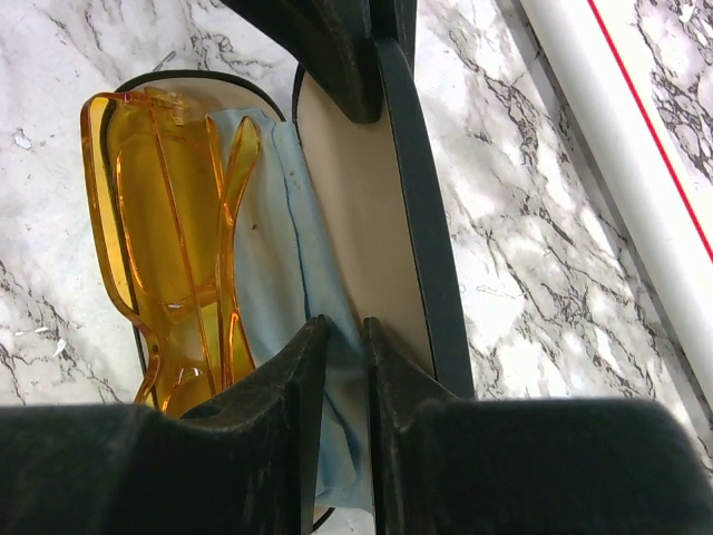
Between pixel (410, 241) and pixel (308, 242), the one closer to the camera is pixel (410, 241).
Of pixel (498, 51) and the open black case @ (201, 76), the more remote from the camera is pixel (498, 51).
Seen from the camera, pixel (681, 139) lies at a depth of 0.19 m.
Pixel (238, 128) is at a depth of 0.14 m.
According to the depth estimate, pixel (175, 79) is 0.13 m from the camera.
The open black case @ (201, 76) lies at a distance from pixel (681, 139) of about 0.20 m.
